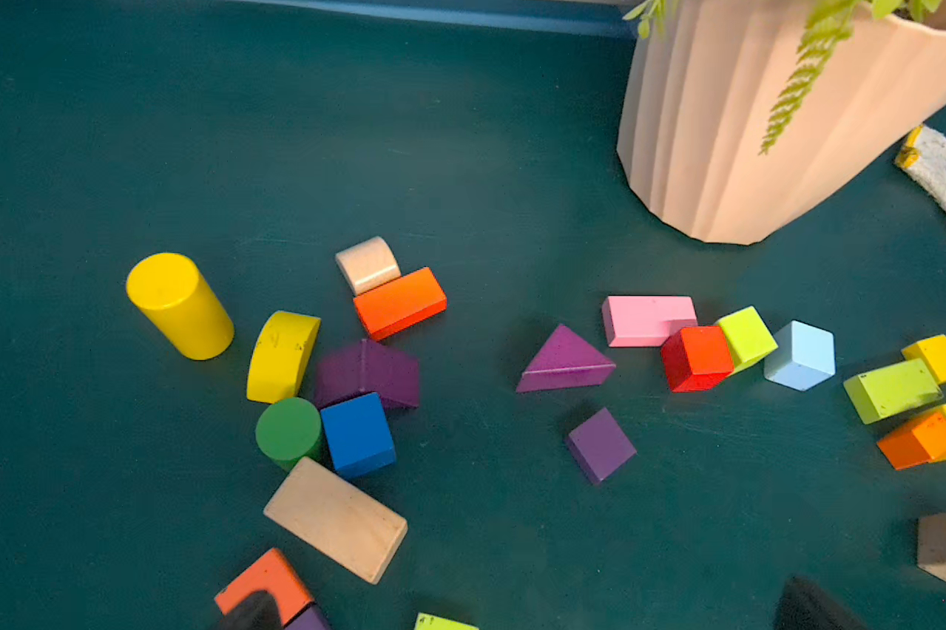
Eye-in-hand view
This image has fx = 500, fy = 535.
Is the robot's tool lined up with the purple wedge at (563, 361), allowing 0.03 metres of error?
No
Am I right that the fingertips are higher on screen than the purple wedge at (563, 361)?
No
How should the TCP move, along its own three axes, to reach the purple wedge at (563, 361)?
Right: 0.022 metres, down: 0.063 metres, forward: 0.179 metres
